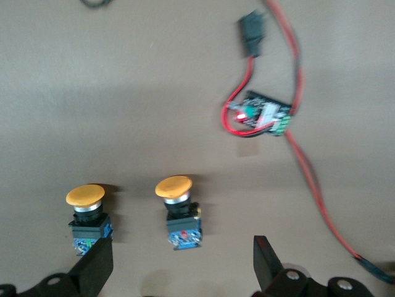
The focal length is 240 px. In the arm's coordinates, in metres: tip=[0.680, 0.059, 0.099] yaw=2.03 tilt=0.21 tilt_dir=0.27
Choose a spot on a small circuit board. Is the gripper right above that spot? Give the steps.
Small circuit board: pixel (262, 114)
Where the gripper would land: (194, 176)
Error right in the picture ≈ 0.072 m
Error up in the picture ≈ 0.071 m
Picture right, in the arm's axes = (cos(yaw), sin(yaw)) = (cos(2.03), sin(2.03)) = (-0.443, 0.896)
Picture up, in the arm's axes = (-sin(yaw), cos(yaw)) = (-0.896, -0.443)
Move = error right × picture right + error up × picture up = 0.072 × (-0.443, 0.896) + 0.071 × (-0.896, -0.443) = (-0.096, 0.033) m
New position = tip + move = (0.680, 0.059) + (-0.096, 0.033) = (0.584, 0.092) m
Distance to move = √((-0.096)² + 0.033²) = 0.102 m
Lined up (within 0.02 m)? 0.102 ≥ 0.02, so no
